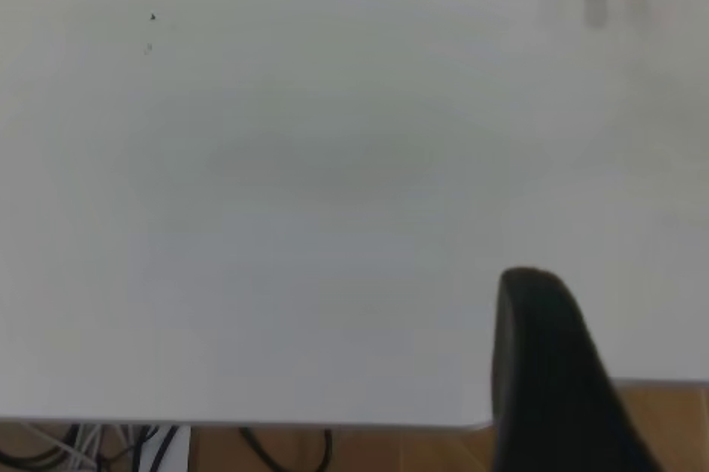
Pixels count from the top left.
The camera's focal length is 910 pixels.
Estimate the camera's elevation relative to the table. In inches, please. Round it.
19 inches.
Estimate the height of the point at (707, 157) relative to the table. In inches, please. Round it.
0 inches.
